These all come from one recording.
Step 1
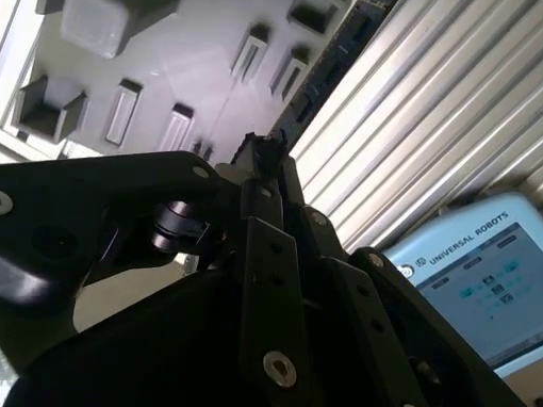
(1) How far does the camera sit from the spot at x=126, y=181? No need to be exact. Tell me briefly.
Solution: 9cm from the camera.
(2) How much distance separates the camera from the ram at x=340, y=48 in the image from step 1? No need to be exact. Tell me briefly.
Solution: The ram at x=340, y=48 in the image from step 1 sits about 14cm away.
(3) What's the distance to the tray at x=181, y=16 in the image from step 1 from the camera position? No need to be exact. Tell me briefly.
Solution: About 31cm.
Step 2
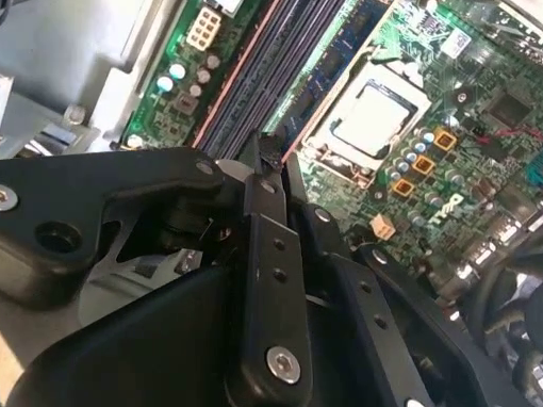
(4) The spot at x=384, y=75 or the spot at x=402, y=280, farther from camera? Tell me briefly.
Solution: Looks like the spot at x=384, y=75.
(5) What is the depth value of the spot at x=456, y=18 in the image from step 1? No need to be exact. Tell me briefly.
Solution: Looks like 32cm.
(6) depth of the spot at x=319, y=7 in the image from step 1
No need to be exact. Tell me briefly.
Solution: Estimated at 29cm.
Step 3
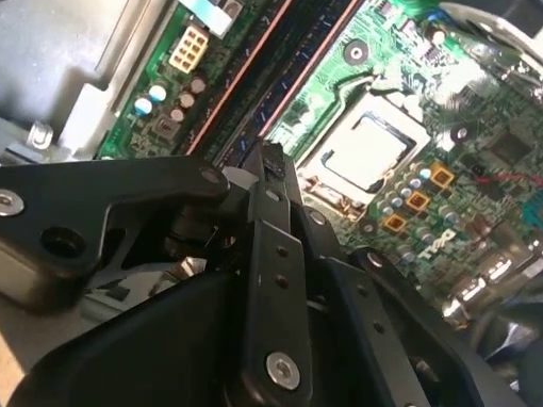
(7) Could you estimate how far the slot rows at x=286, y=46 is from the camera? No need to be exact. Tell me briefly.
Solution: I'd say 19cm.
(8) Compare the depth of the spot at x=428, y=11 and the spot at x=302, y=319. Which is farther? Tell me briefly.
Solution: That would be the spot at x=428, y=11.
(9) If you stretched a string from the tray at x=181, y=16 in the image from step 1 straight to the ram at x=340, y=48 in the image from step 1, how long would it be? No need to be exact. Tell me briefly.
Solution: 21cm or so.
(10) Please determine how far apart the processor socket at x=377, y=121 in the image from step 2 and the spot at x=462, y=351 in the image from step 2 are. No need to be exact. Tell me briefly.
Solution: 17cm or so.
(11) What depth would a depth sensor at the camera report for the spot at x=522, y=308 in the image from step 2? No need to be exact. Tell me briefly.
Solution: The depth is 22cm.
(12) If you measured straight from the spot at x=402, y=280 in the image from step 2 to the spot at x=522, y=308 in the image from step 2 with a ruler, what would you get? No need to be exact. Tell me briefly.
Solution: They're about 15cm apart.
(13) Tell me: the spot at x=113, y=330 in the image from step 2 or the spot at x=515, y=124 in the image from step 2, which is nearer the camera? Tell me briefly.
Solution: That's the spot at x=113, y=330 in the image from step 2.
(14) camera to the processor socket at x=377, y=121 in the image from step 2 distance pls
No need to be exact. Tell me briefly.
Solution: About 24cm.
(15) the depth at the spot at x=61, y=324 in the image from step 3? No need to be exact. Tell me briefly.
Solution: It's about 7cm away.
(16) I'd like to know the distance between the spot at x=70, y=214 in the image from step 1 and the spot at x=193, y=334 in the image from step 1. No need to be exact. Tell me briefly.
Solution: Close to 3cm.
